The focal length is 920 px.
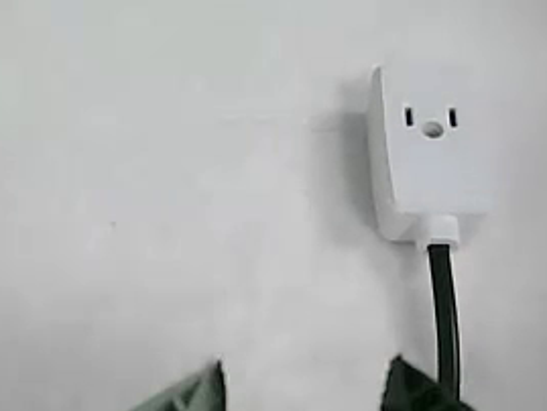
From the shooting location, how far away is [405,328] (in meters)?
0.210

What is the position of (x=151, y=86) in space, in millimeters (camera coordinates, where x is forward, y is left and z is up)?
(239, 32, 31)

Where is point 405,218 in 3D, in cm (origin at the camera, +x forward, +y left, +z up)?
(21.0, -3.0, -0.3)

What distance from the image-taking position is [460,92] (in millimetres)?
226

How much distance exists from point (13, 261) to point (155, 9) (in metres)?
0.083

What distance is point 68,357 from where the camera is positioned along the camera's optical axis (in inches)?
7.88

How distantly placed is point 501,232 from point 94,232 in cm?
9.8

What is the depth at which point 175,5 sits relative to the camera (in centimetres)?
25.3

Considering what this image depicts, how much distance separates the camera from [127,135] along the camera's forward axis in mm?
231

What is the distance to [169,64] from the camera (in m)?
0.243

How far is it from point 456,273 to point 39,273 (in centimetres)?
9.7

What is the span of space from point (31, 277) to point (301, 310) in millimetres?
62

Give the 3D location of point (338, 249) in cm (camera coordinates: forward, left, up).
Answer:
(22.0, -1.6, -1.0)

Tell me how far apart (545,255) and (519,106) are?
1.73 inches

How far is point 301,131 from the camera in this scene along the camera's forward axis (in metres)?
0.236

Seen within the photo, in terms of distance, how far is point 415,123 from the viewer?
0.219 meters

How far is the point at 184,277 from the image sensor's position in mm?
212

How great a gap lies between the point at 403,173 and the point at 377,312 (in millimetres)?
32
